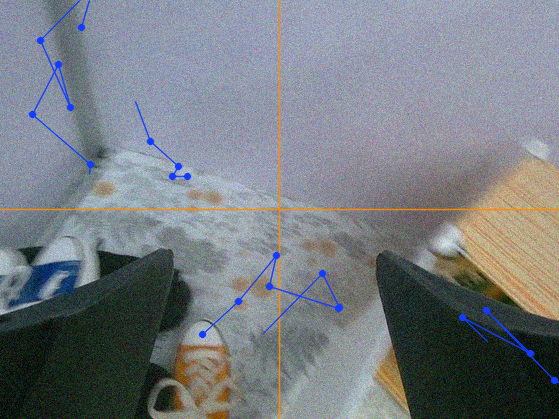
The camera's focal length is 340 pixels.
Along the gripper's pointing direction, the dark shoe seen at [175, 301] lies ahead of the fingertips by 13.8 cm.
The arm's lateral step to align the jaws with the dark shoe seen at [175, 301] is 15.0 cm left.
